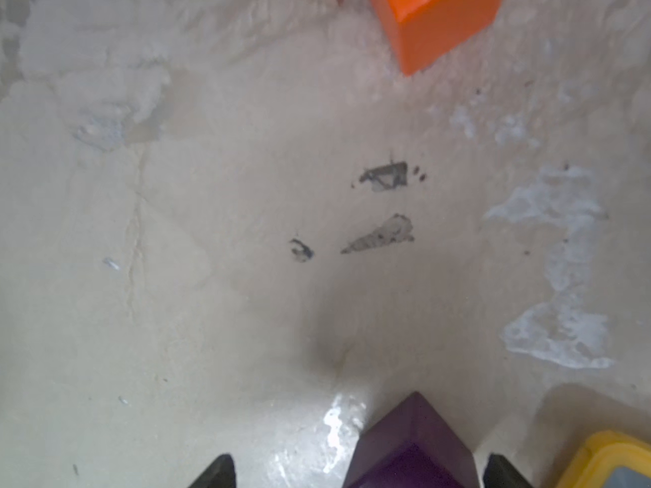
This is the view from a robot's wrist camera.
To carry the yellow calculator near (577,460) over to the purple cube near (412,479), should the arm head toward the right side of the frame? Return JSON.

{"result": "no"}

Ignoring the half of the frame that the yellow calculator near (577,460) is in, which half remains to look at, right or left? Return JSON.

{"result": "left"}

